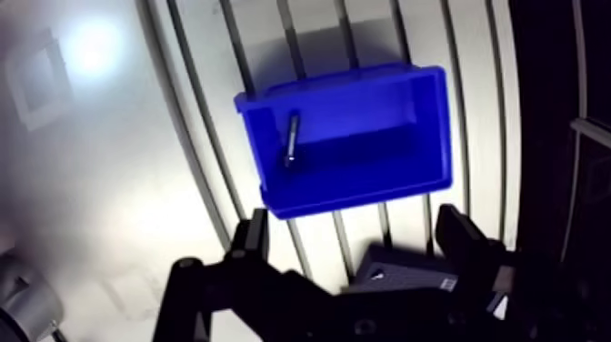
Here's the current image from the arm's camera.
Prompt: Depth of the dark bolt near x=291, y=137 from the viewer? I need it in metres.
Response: 0.33

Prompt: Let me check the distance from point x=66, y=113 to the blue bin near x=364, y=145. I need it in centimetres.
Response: 32

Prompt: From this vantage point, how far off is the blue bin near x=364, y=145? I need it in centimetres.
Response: 33

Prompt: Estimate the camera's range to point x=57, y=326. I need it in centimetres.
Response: 43

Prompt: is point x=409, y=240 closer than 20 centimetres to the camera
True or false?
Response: false

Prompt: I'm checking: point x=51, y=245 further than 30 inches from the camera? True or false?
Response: false

